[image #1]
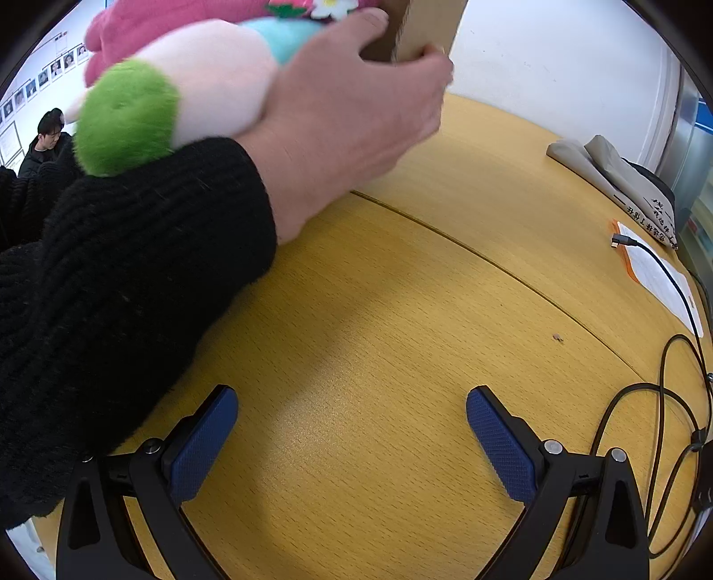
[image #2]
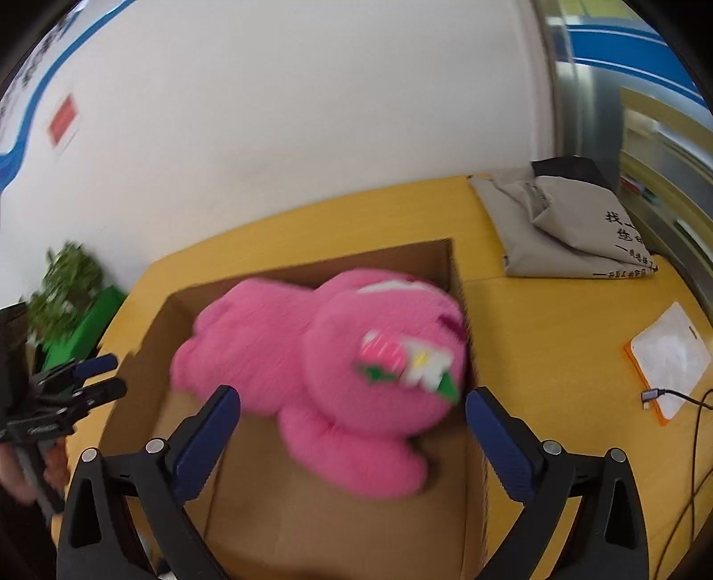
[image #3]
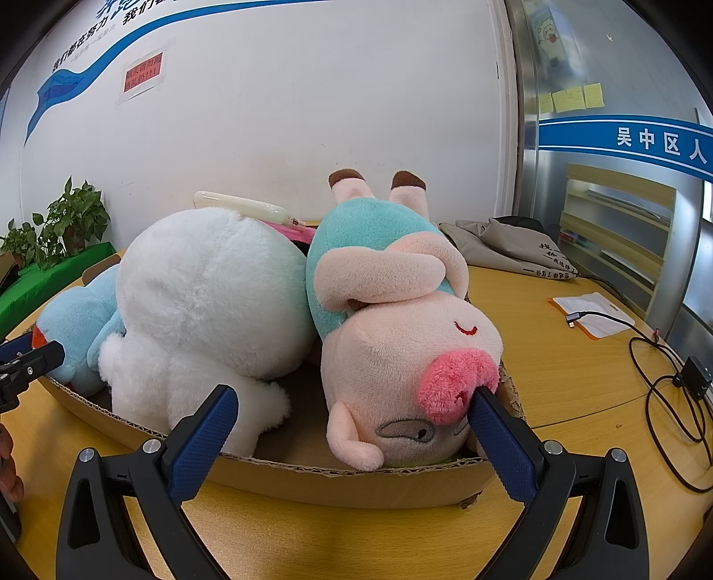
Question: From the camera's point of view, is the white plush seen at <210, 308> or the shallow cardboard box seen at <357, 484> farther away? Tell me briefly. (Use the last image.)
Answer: The more distant is the white plush.

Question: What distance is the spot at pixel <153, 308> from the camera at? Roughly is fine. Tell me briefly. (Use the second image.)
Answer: 57 centimeters or so.

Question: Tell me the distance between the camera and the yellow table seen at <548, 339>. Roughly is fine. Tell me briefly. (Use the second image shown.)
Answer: Maybe 26 centimeters.

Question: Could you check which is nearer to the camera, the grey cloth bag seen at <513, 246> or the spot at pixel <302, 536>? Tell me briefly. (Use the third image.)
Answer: Going with the spot at pixel <302, 536>.

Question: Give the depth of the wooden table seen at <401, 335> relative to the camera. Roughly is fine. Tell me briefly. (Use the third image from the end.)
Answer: 13 centimeters.

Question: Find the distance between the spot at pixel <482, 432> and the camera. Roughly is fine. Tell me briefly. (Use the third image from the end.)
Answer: The camera is 9 centimeters from the spot at pixel <482, 432>.

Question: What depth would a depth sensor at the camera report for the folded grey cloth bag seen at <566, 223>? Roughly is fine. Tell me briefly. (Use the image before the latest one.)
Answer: 30 centimeters, roughly.

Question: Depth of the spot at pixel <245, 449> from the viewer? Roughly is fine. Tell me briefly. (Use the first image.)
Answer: The depth is 10 centimeters.

